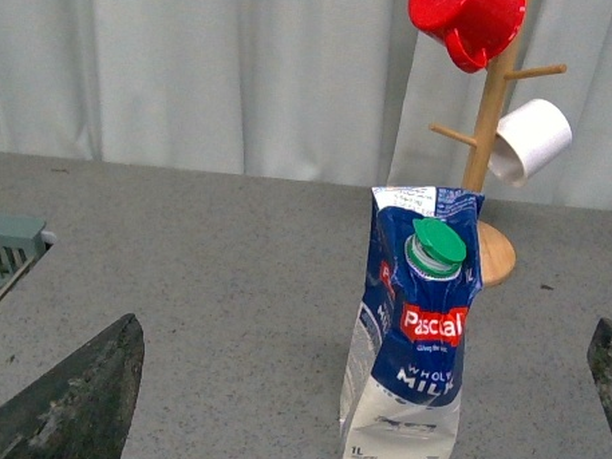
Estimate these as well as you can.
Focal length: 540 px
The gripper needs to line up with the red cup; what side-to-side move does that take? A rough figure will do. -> Right 10 cm.
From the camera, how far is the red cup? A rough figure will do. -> 40 cm.
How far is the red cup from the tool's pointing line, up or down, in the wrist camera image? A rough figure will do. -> Up 2 cm.
